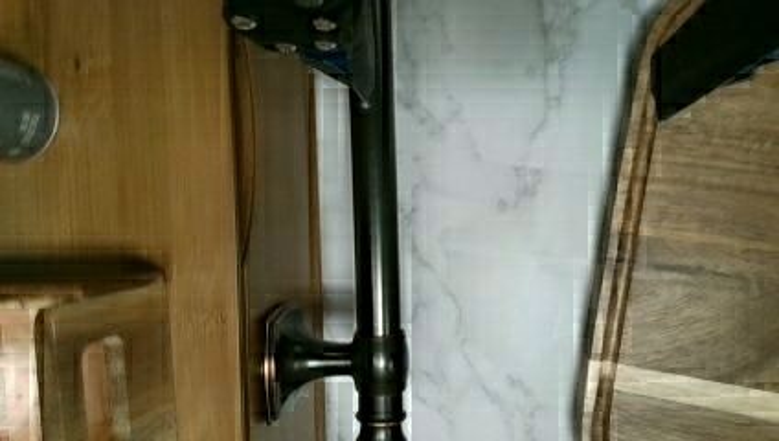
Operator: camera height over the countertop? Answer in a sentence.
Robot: The lens's height over the countertop is 33.8 cm.
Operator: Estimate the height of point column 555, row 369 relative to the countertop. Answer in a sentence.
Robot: Relative to the countertop, the height of point column 555, row 369 is 0.0 cm.
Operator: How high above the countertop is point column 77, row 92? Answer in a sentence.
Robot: Point column 77, row 92 is 12.4 cm above the countertop.
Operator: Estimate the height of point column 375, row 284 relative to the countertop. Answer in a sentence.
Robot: Measured up from the countertop, point column 375, row 284 is at 8.1 cm.
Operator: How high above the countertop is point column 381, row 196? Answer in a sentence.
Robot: Measured up from the countertop, point column 381, row 196 is at 8.1 cm.
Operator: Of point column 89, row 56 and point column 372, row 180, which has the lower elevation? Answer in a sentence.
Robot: The one that's lower is point column 372, row 180.
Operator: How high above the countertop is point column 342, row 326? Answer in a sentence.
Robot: Relative to the countertop, the height of point column 342, row 326 is 0.0 cm.
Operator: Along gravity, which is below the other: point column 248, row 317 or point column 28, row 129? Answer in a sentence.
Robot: The one that's lower is point column 248, row 317.
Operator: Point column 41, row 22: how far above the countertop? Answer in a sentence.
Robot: Relative to the countertop, the height of point column 41, row 22 is 12.4 cm.
